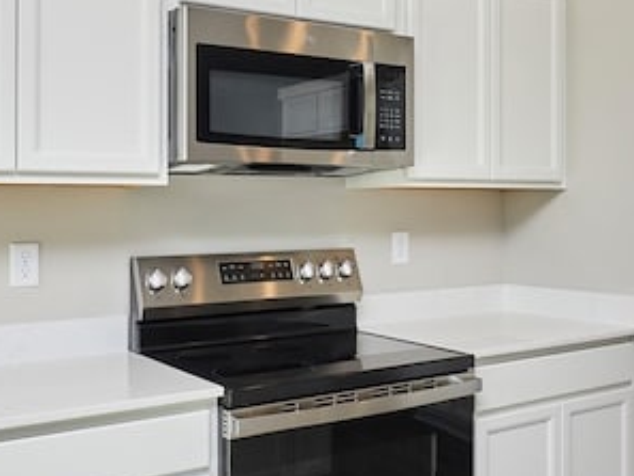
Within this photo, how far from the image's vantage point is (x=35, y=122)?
2.11 metres

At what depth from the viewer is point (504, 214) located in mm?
3444

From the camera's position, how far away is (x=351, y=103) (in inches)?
101

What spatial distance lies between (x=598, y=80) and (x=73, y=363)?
2.02m

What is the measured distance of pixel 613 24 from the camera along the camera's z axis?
119 inches

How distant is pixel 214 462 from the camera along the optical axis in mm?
2070

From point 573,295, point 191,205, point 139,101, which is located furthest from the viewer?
point 573,295

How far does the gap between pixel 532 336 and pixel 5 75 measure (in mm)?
1736

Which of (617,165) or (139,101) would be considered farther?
(617,165)

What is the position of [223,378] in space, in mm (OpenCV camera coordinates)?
(-226, 341, 2138)

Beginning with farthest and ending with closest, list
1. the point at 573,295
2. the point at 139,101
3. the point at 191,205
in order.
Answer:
the point at 573,295 → the point at 191,205 → the point at 139,101

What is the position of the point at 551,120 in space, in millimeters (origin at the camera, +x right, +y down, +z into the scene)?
(848, -424, 3112)

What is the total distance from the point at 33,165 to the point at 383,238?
1.37 meters

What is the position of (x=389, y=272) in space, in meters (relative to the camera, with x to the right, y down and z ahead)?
(0.26, 0.12, 3.13)

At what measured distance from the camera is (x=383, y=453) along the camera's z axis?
7.60ft

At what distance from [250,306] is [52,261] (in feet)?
1.95

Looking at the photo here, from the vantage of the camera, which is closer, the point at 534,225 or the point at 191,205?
the point at 191,205

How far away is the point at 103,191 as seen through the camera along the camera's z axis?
98.8 inches

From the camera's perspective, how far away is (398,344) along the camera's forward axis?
264cm

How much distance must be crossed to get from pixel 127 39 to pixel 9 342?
0.87 metres

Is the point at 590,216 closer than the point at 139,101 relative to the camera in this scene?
No

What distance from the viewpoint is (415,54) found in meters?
2.74

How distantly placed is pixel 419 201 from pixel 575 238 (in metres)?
0.58
